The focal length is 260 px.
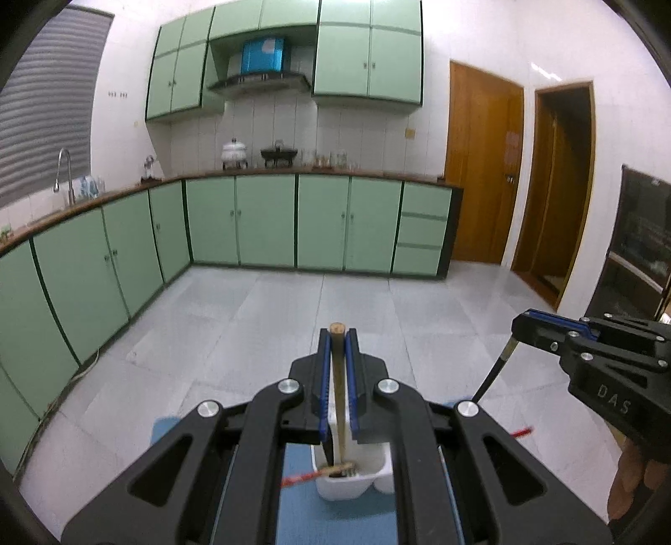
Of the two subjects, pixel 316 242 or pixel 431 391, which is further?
pixel 316 242

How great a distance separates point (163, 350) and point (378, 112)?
2385mm

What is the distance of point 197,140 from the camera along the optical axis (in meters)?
2.025

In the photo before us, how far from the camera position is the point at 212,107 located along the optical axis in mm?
1689

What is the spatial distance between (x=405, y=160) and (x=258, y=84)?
4.670ft

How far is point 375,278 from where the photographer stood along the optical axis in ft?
6.579

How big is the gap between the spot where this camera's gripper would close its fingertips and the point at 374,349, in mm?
1216

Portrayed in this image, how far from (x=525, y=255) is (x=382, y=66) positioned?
2357 mm

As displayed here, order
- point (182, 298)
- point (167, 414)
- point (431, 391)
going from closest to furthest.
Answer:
point (167, 414)
point (431, 391)
point (182, 298)

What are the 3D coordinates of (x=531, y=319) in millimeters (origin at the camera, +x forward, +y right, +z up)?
(123, 118, -27)

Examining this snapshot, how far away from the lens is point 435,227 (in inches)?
71.14

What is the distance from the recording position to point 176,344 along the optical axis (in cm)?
115.2

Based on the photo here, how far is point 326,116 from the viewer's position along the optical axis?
6.427 ft

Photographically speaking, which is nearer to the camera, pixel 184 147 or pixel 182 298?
pixel 182 298

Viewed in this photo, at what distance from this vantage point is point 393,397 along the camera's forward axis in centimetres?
7.2

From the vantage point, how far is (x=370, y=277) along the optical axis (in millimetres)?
2018

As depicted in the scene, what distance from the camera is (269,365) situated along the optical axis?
44.32 inches

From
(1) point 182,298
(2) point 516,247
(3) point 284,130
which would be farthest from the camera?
(2) point 516,247

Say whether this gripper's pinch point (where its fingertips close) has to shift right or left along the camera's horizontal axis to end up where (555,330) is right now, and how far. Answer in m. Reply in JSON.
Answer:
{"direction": "right", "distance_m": 0.122}

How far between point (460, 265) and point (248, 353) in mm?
2126

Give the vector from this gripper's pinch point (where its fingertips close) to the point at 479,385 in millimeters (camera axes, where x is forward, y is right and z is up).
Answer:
(889, 684, -499)

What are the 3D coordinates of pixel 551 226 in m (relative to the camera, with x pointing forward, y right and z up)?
(2.053, 2.333, 0.526)

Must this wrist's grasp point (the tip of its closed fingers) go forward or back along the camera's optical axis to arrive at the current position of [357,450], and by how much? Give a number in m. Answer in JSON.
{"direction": "forward", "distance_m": 0.092}

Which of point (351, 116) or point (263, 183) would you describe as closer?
point (263, 183)

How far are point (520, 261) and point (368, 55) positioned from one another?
249.9 centimetres

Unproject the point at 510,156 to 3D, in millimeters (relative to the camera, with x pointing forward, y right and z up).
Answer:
(1983, 1760, 1209)

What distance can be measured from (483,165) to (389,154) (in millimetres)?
968
